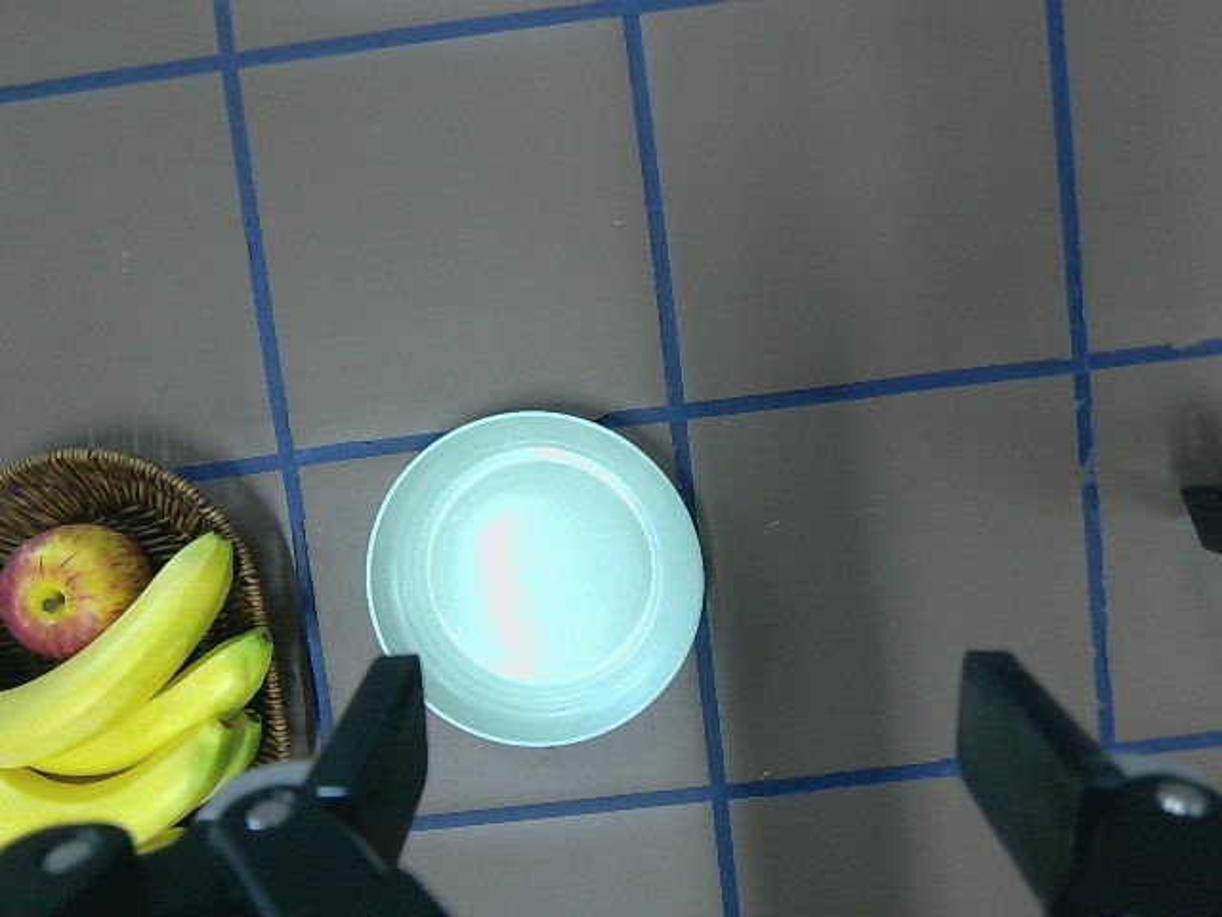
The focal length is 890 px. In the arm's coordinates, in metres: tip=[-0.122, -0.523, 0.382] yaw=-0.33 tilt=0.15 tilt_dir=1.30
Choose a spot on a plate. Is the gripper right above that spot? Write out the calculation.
Plate: pixel (537, 568)
Spot straight below the gripper: (667, 486)
Offset right in the image: about -0.078 m
Offset up in the image: about -0.050 m
Image right, in the arm's axes = (cos(yaw), sin(yaw)) = (cos(-0.33), sin(-0.33)) = (0.946, -0.324)
Image up, in the arm's axes = (-sin(yaw), cos(yaw)) = (0.324, 0.946)
Move = offset right * image right + offset up * image up = -0.078 * (0.946, -0.324) + (-0.050) * (0.324, 0.946) = (-0.090, -0.022) m
New position = tip + move = (-0.122, -0.523) + (-0.090, -0.022) = (-0.212, -0.545) m
Length of the move = sqrt((-0.090)^2 + (-0.022)^2) = 0.093 m
Lined up (within 0.02 m)? 0.093 >= 0.02, so no
